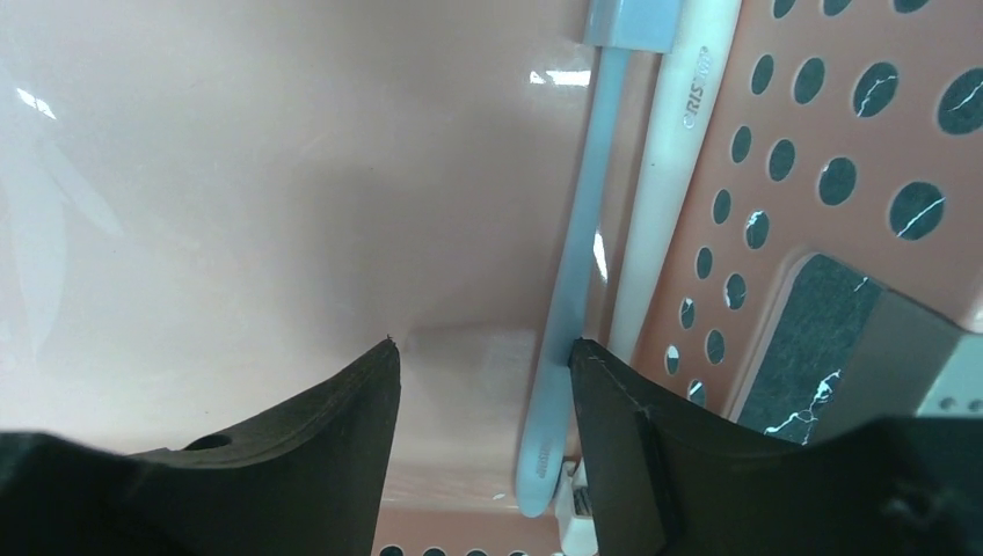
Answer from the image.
does the gripper need to shift left to line up with the toothbrush @ (616, 31)
Options: No | Yes
No
If the gripper moves 4.6 cm in the direction it points, is it still short of the toothbrush @ (616, 31), or not?
Options: Yes | No
No
